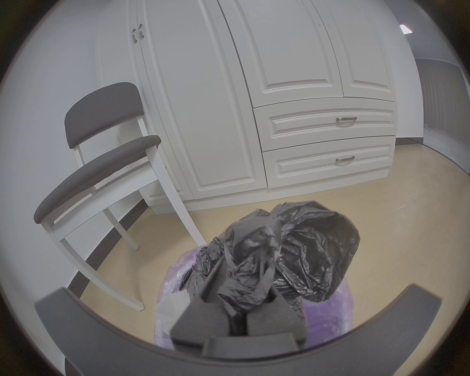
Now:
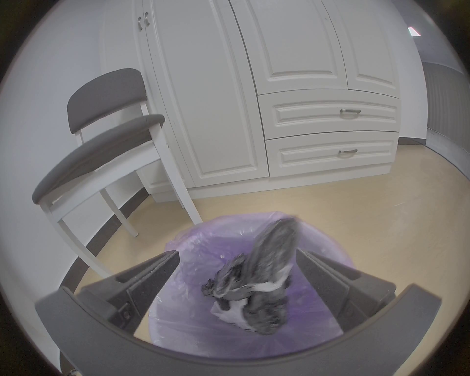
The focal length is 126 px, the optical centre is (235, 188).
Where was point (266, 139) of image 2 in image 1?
[263, 151]
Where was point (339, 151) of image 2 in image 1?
[336, 159]
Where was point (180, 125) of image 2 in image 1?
[177, 139]
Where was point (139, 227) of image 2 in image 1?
[139, 239]
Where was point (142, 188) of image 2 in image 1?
[142, 200]
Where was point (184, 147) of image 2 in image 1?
[182, 161]
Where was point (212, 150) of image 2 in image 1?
[210, 163]
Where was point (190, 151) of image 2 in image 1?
[188, 165]
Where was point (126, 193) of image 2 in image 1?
[126, 206]
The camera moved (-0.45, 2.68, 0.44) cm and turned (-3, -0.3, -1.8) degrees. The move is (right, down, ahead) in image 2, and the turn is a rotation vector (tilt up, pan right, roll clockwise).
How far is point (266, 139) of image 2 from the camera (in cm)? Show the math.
Match in image 1: (263, 151)
Lens distortion: small
Corrected for the turn = (263, 151) rotated by (3, 0.3, 1.8) degrees = (265, 145)
Shift in y = 145 − 139 = 6 px, too small to triangulate
Depth ≈ 50.5 cm
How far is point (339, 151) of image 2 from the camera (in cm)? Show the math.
Match in image 1: (336, 159)
Lens distortion: too large to triangulate
Depth ≈ 47.0 cm
